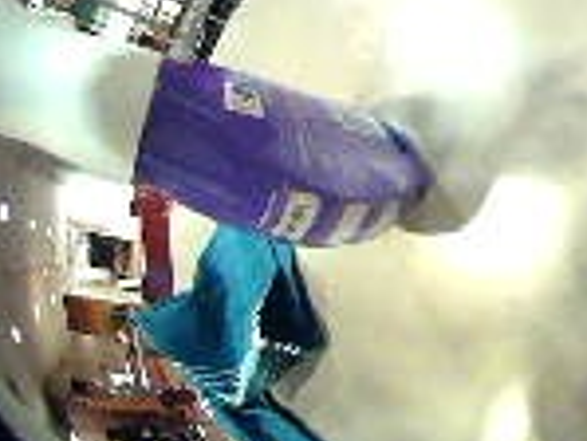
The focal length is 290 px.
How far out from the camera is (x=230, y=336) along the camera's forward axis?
1.234 feet

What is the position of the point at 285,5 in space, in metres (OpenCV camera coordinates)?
(-0.038, -0.296, 0.378)

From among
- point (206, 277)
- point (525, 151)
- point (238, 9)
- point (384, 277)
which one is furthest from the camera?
point (238, 9)

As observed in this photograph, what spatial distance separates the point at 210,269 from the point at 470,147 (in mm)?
391

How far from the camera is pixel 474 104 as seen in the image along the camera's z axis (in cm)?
13.7

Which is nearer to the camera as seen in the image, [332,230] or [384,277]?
[332,230]

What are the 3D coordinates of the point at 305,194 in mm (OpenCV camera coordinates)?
(4, -9, 118)

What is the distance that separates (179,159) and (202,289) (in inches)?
13.99

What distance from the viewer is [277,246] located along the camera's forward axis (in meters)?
0.31

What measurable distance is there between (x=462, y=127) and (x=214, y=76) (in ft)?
0.43

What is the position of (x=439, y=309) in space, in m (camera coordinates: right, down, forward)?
(0.077, 0.056, 0.165)

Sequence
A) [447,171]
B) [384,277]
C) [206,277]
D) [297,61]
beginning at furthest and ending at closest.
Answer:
[206,277] → [297,61] → [384,277] → [447,171]

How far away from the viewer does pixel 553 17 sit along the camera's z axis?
0.288ft

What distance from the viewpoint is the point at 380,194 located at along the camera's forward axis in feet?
0.45

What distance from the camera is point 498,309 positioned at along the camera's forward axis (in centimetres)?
13.4

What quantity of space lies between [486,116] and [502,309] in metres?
0.11

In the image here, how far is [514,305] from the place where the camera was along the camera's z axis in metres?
0.13

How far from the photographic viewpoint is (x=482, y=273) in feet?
0.46

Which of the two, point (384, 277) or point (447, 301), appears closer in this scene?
point (447, 301)

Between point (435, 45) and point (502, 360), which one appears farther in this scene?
point (435, 45)

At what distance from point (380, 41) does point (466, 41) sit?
0.279ft

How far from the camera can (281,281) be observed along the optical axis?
30.2cm

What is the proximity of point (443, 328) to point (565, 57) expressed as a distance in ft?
0.56
